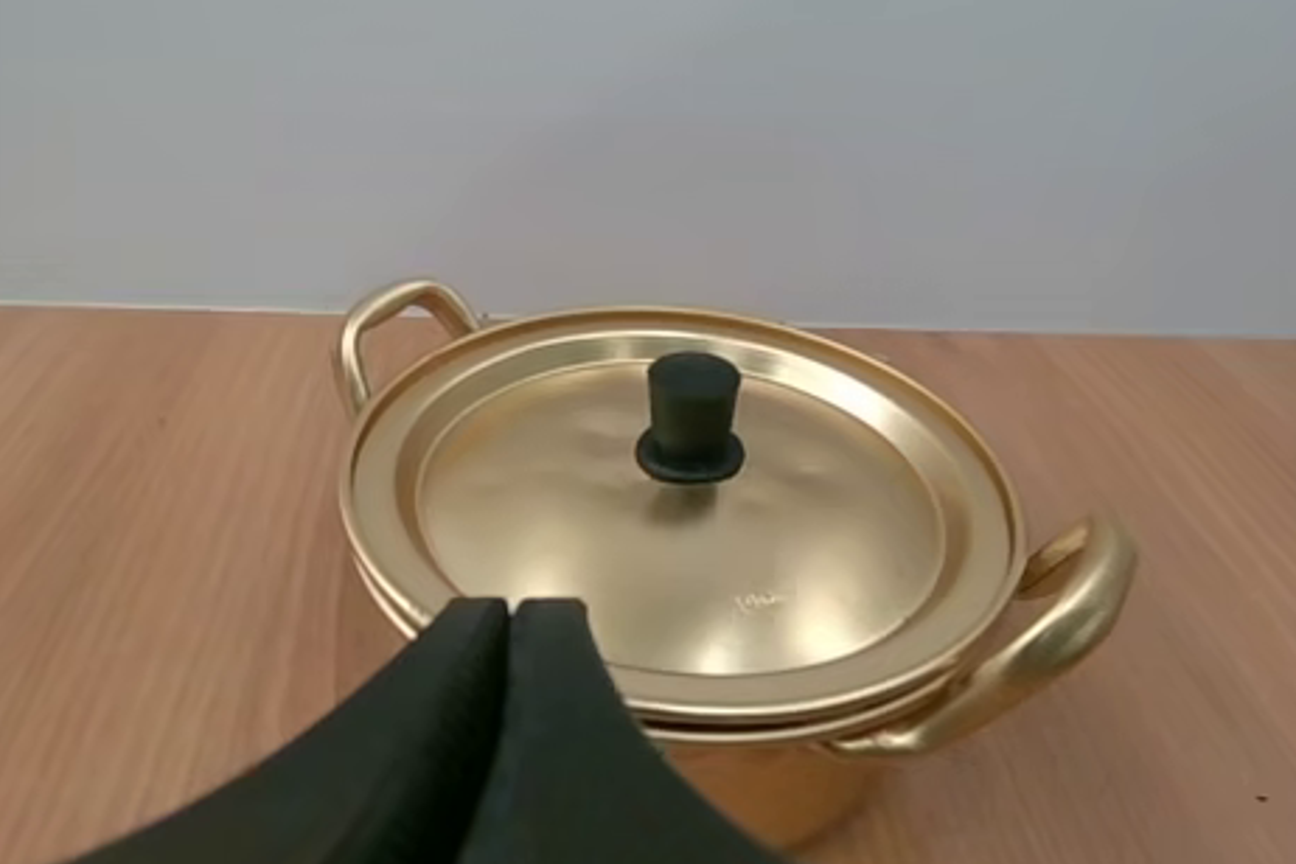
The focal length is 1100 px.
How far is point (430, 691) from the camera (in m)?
0.096
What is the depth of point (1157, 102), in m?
0.473
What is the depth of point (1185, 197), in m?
0.497
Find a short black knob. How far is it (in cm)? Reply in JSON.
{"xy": [691, 416], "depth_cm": 26.2}
